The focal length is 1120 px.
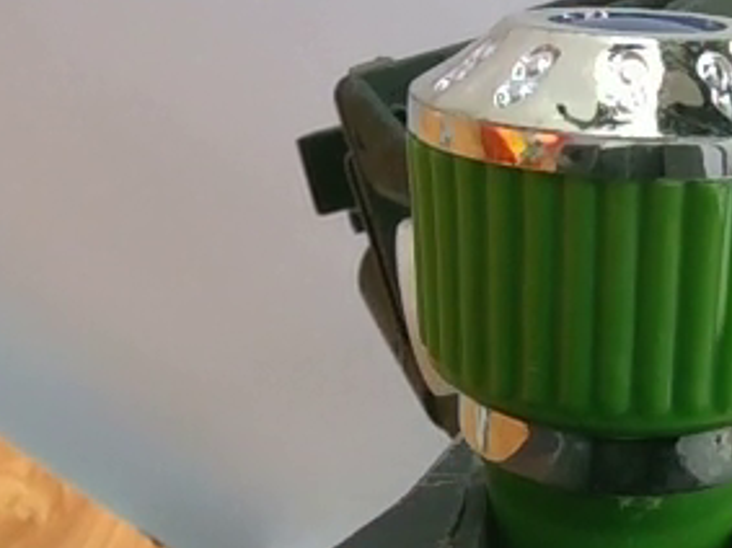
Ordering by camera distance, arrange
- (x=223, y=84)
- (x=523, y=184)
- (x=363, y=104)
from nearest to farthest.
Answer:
(x=523, y=184) → (x=363, y=104) → (x=223, y=84)

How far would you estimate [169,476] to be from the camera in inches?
35.18

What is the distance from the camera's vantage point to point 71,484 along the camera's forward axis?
0.900 m

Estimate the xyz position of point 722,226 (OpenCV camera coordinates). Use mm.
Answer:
(30, -4, 92)

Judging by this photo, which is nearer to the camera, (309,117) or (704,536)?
(704,536)

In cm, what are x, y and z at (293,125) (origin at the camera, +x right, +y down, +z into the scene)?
(-4.5, -10.2, 80.4)

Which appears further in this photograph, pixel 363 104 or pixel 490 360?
pixel 363 104

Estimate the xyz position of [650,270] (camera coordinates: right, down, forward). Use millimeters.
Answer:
(25, 0, 94)

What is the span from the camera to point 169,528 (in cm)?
90.7

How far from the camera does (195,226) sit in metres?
0.833

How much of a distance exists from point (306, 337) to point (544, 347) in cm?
75.4

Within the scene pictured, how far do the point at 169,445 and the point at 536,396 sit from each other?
81.0cm

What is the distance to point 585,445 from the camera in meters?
0.101

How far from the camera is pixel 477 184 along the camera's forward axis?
0.318 feet

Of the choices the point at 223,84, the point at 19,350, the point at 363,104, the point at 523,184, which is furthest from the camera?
the point at 19,350

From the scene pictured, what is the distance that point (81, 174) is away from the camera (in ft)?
2.723

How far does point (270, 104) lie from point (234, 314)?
0.155 metres

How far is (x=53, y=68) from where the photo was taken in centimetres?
81.1

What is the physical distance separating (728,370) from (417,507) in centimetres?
3.2

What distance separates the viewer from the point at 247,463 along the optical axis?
0.886 meters

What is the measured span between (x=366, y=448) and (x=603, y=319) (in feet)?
2.586

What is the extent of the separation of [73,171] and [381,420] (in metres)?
0.277
